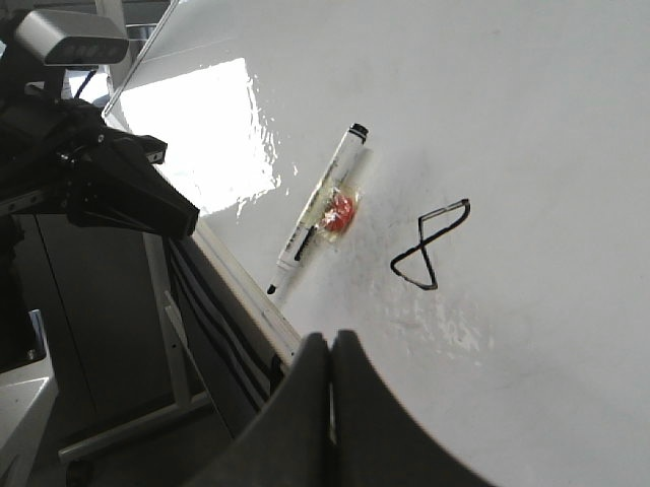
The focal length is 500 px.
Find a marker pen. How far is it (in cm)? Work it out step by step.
Location: (341, 164)
Edges: (270, 293), (362, 126)
Span in the image = sqrt((362 - 270)**2 + (293 - 126)**2) = 191 px
Real span ~ 13.7 cm
Depth = focal length * real span / span in the image = 500 * 13.7 / 191 = 35.9 cm
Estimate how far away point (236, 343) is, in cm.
56.6
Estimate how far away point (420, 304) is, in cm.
29.3
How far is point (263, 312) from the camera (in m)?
0.38
